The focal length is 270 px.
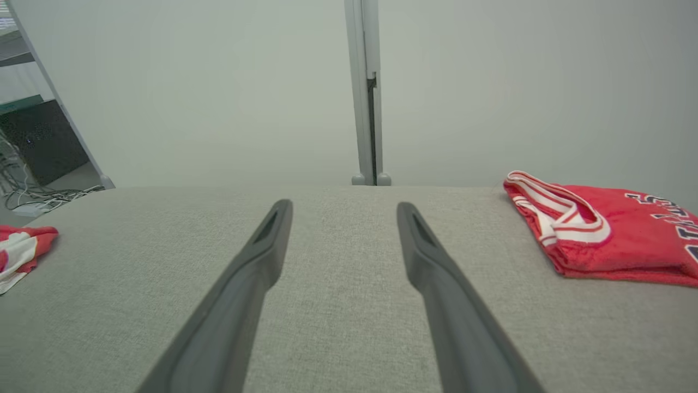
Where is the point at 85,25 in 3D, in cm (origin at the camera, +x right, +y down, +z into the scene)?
(-71.4, -45.3, 69.7)

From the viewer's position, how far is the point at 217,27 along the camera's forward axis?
62.8 centimetres

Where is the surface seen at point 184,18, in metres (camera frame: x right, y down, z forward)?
(-0.390, -0.417, 0.634)

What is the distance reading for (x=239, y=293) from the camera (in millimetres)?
67

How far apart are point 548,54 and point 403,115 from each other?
307 millimetres

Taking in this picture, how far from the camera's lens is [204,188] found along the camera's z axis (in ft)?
1.683

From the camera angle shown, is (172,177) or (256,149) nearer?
(256,149)

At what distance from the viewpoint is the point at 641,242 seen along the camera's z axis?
239mm

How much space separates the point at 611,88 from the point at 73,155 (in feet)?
9.477

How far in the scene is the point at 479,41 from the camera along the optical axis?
534mm

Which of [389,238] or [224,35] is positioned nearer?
[389,238]

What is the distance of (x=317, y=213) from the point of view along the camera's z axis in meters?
0.377

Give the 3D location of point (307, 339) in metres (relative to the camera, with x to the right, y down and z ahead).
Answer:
(-0.031, 0.121, 0.216)

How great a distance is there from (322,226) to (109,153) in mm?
1013

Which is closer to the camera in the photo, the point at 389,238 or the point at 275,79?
the point at 389,238

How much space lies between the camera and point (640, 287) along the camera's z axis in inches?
8.93

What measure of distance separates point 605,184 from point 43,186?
9.119 ft

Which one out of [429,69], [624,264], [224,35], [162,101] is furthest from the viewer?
[162,101]

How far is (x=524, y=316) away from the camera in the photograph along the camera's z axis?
0.706ft

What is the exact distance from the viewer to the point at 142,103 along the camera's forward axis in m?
0.789

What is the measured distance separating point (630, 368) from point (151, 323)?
15.34 inches

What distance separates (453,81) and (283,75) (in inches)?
15.72

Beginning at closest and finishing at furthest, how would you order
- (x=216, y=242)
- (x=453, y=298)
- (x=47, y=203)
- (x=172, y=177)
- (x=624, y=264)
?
(x=453, y=298) → (x=624, y=264) → (x=216, y=242) → (x=172, y=177) → (x=47, y=203)
